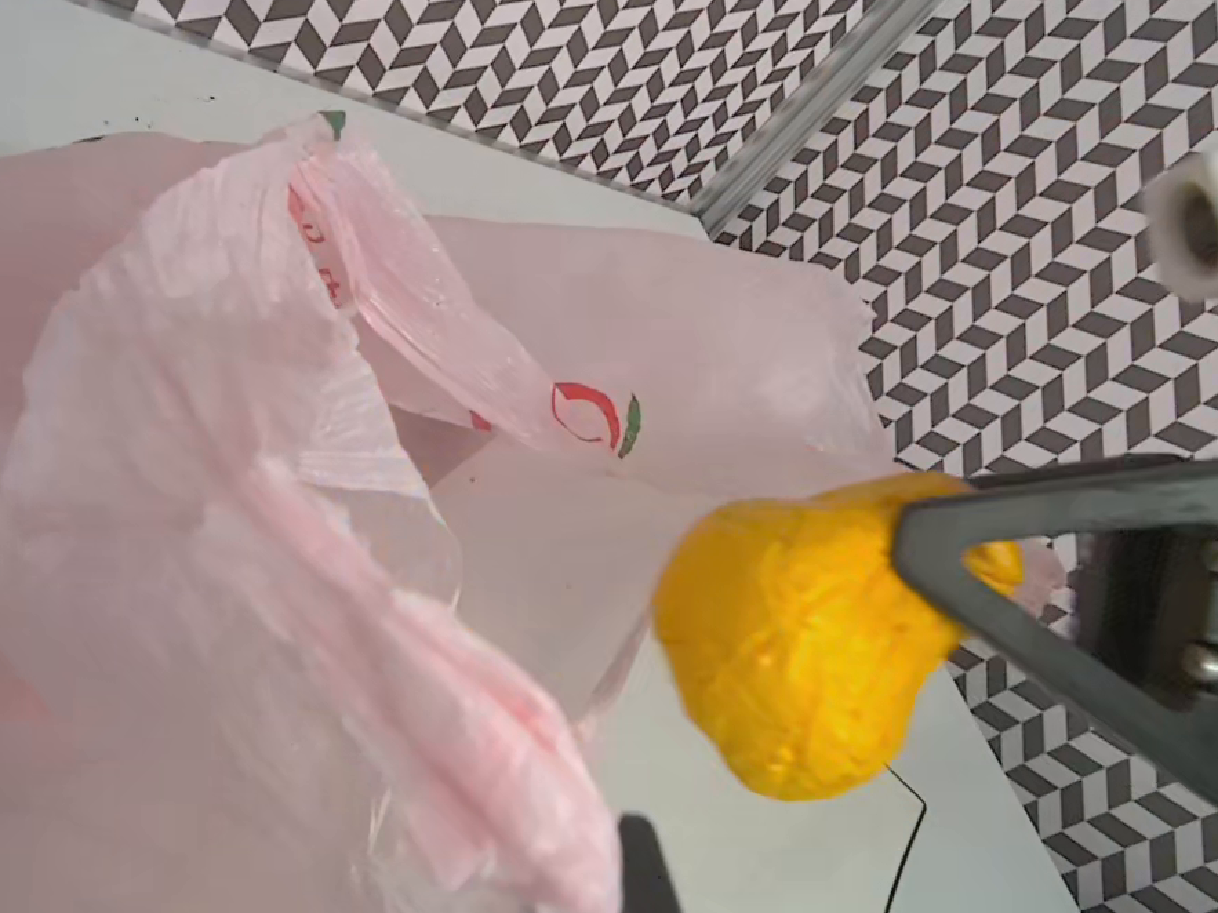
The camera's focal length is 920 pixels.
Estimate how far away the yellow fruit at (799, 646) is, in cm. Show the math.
Actual size ≈ 6.1 cm
Edge pixels: (672, 668), (951, 621)
Size in pixels = √((951 − 672)² + (668 − 621)²) = 283 px
Distance from the camera = focal length × actual size / size in pixels = 920 × 6.1 / 283 = 19.8 cm
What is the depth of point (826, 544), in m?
0.196
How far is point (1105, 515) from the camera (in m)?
0.190
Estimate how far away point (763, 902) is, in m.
0.465
